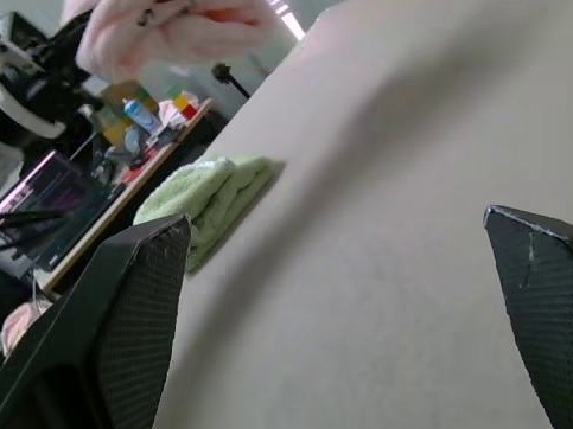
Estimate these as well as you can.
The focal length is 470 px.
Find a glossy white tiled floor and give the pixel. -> not in this picture
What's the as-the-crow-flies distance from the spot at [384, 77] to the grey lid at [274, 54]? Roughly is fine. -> no grey lid in this image
towel visible? True or false? -> true
